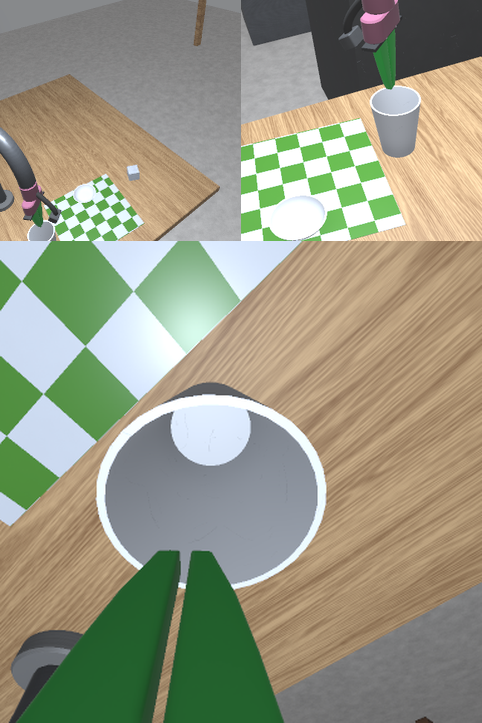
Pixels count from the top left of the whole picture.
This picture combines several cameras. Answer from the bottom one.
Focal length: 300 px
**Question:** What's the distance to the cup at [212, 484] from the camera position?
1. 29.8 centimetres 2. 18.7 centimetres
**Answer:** 2

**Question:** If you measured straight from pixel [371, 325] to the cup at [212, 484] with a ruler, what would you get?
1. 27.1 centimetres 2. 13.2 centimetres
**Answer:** 2

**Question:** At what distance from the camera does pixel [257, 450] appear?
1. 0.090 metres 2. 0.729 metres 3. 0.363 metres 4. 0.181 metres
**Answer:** 4

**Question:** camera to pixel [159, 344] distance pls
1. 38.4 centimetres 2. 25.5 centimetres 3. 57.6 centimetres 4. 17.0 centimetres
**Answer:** 4

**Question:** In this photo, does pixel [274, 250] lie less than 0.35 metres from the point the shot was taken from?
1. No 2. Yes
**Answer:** 2

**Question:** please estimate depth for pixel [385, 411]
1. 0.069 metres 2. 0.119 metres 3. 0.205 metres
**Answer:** 3

